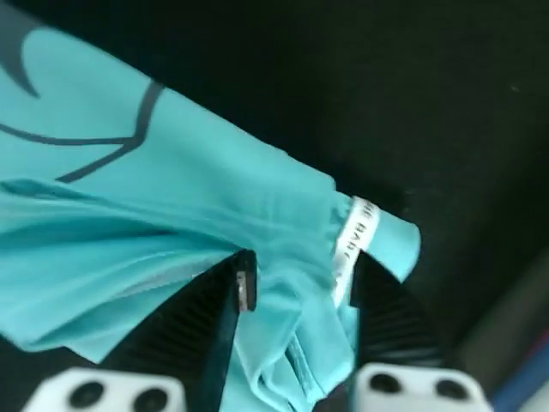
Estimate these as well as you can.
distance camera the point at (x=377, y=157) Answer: 15.3 cm or so.
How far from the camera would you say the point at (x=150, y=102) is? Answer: Roughly 13.1 cm.
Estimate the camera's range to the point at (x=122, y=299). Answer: Approximately 14.1 cm.
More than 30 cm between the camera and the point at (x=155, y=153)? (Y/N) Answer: N
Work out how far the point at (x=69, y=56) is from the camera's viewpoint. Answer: The camera is 12.7 cm from the point at (x=69, y=56).
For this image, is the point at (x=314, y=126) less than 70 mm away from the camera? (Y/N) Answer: N
